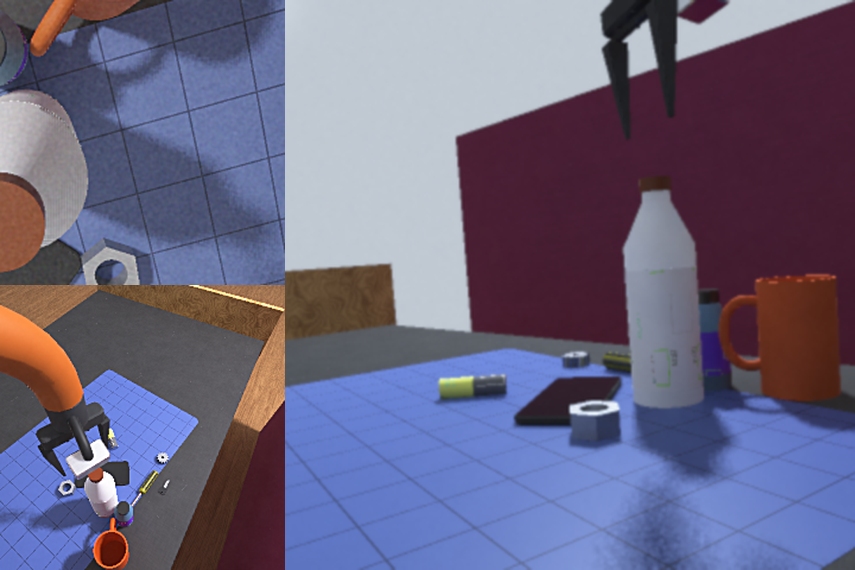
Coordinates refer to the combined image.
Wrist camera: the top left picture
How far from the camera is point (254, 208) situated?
390 mm

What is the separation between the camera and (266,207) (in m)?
0.392

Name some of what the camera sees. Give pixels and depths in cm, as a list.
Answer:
- bottle (5, 201): 14.6 cm
- nut (110, 284): 36.9 cm

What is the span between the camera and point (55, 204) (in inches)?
7.21

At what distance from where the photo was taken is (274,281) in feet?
1.323
